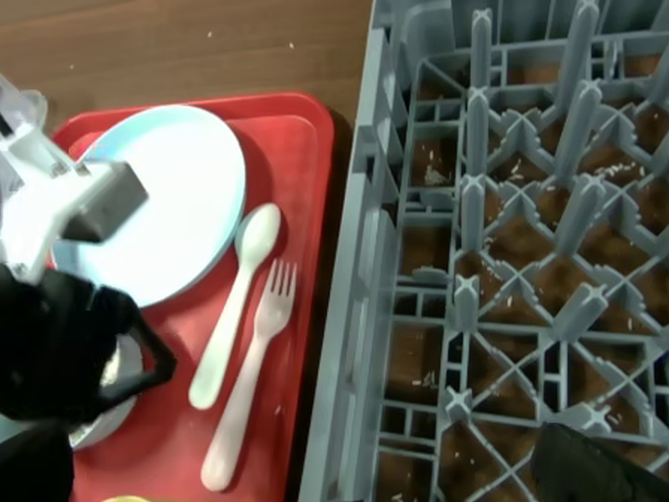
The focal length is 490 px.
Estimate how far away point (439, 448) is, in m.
0.271
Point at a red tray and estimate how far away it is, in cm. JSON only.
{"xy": [144, 463], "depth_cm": 33.2}
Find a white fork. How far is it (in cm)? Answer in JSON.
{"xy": [272, 314], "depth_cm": 33.5}
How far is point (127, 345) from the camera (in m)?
0.350
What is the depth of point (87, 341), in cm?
21.5
